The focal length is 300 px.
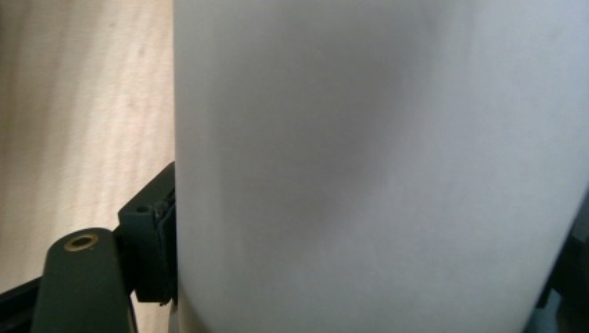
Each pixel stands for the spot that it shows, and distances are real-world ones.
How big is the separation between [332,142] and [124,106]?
0.12 meters

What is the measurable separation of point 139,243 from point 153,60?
0.10 metres

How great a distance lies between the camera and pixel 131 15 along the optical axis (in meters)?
0.14

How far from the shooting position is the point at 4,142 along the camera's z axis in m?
0.12

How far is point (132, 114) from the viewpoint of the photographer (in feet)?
0.43

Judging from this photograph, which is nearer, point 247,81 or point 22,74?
point 247,81

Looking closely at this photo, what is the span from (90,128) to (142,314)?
0.08m

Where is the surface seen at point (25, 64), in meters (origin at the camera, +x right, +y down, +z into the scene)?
(-0.110, -0.042, 0.122)

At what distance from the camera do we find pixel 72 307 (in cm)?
5.0

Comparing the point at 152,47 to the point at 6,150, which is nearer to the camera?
the point at 6,150

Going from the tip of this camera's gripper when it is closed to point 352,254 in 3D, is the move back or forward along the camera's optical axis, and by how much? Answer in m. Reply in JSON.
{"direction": "back", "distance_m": 0.063}

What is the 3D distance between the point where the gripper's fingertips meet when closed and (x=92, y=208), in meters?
0.09

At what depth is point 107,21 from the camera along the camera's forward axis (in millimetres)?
134

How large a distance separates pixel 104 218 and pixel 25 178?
0.107 ft

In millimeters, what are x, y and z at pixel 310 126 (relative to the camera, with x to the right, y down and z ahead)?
(2, -6, 46)

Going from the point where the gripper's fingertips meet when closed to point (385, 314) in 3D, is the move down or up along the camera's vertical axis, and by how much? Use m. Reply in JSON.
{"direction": "down", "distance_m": 0.019}

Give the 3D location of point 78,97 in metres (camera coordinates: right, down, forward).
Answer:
(-0.091, -0.029, 0.125)

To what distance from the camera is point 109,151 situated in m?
0.12

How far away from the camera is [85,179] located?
121 mm

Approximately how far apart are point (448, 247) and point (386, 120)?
0.080ft

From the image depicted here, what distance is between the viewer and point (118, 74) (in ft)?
0.43

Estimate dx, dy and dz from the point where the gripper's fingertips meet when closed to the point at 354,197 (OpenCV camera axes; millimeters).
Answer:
(0, -2, -65)

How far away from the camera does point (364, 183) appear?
0.05 meters

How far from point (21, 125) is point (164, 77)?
0.06 meters

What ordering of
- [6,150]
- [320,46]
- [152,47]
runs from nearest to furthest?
[320,46] → [6,150] → [152,47]

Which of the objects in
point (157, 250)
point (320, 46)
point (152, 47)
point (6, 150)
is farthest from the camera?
point (152, 47)
